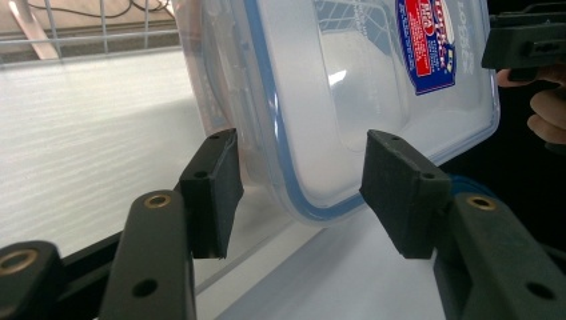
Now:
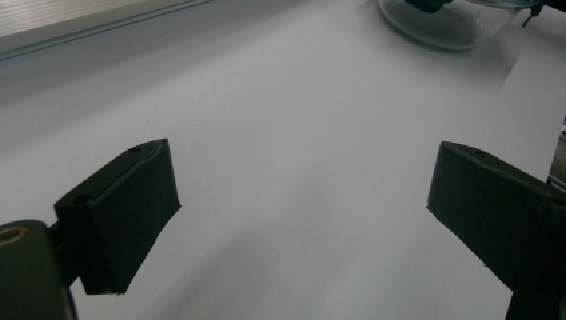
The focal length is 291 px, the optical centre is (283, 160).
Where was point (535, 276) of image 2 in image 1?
on the gripper
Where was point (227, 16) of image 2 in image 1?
[295, 282]
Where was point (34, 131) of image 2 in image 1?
out of view
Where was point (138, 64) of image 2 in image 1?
out of view
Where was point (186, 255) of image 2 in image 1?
out of view
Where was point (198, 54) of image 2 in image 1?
out of view
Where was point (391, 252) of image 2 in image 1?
out of view
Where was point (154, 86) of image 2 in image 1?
out of view
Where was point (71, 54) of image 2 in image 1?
out of view
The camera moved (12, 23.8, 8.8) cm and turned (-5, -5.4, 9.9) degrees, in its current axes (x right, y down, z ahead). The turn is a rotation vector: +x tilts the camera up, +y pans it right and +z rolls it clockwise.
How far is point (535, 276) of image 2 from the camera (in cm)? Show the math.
Match in image 1: it moves with the camera, so can't triangulate
Depth ≈ 6.3 cm
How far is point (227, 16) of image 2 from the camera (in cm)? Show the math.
Match in image 1: (295, 282)
Lens distortion: small
With the camera's turn undone = (295, 282) rotated by (5, 5.4, -9.9) degrees = (340, 248)
Parallax in y = 248 − 16 = 232 px
Pixels from centre = 248 − 160 = 88 px
Depth = (focal length × move down − pixels from centre × move ahead) ÷ parallax = (291 × 23.8 − 88 × 8.8) ÷ 232 = (6925.8 − 774.4) ÷ 232 = 6151.4 ÷ 232 = 26.5 cm
